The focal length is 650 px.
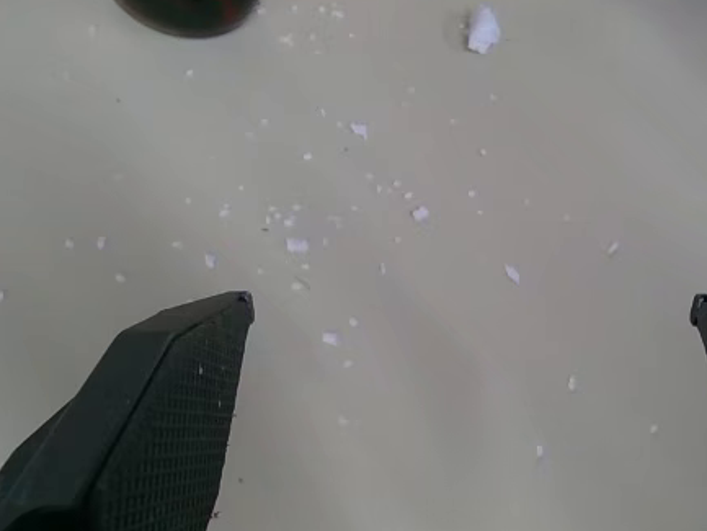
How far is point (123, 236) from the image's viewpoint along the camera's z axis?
0.199 meters

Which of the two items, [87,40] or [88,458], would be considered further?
[87,40]

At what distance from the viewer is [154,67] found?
0.233 meters

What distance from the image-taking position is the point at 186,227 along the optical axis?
8.10 inches

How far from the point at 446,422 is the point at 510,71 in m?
0.167

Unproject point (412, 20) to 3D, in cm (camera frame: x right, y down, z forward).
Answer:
(2.6, -10.8, 28.2)

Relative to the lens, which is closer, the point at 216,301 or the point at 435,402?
the point at 216,301

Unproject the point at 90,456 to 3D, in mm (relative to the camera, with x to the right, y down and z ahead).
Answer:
(-25, 18, 63)

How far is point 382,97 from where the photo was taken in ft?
0.836

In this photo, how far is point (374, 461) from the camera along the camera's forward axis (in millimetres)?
186

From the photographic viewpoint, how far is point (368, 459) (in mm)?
186

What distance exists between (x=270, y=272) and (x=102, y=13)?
4.60 inches

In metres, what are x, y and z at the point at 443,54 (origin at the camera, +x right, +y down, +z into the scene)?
(0.039, -0.092, 0.277)

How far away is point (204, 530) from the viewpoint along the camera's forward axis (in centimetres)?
8.3

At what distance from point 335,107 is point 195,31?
0.057 m

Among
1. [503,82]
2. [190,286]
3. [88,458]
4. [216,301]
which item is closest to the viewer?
[88,458]

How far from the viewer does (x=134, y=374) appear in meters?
0.074

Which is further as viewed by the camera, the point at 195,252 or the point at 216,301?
the point at 195,252

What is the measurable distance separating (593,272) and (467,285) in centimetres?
5.6

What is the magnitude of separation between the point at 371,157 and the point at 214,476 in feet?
0.550

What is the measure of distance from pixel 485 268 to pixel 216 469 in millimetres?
157

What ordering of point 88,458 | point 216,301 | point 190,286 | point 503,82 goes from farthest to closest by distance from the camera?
point 503,82, point 190,286, point 216,301, point 88,458

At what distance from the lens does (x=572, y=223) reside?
250mm
